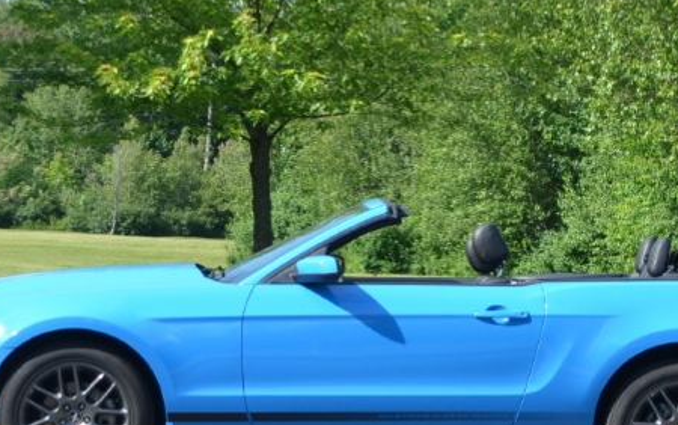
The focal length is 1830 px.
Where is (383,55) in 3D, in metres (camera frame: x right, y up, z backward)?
(0.59, 2.09, -24.32)

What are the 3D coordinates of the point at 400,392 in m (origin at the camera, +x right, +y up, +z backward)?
(0.29, -0.86, -8.76)

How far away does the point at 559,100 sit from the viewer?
44.6 meters

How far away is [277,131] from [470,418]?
1658 cm

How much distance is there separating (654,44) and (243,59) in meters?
5.59

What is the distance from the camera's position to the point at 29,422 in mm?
8792

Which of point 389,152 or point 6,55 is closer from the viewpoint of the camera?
point 6,55

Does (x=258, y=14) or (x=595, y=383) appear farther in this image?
(x=258, y=14)

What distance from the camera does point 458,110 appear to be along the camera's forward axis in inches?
1393

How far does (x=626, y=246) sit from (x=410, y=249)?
64.0 feet

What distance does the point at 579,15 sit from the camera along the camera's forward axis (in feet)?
92.9

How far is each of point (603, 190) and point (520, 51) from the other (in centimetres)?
1779

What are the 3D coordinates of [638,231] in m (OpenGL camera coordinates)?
(6.34, -0.40, -38.75)

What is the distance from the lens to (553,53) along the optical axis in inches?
1464

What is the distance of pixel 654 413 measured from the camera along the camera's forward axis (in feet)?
28.8

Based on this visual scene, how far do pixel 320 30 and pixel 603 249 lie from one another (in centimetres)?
2225

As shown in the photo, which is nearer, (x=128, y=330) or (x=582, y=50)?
(x=128, y=330)

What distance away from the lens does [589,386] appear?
8781 mm

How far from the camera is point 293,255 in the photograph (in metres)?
9.01

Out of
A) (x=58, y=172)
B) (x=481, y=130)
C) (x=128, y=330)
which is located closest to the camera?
(x=128, y=330)

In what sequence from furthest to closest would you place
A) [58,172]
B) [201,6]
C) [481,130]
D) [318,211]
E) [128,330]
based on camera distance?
[318,211]
[481,130]
[58,172]
[201,6]
[128,330]

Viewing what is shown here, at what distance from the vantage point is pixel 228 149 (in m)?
73.1

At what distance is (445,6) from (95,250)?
3899 centimetres
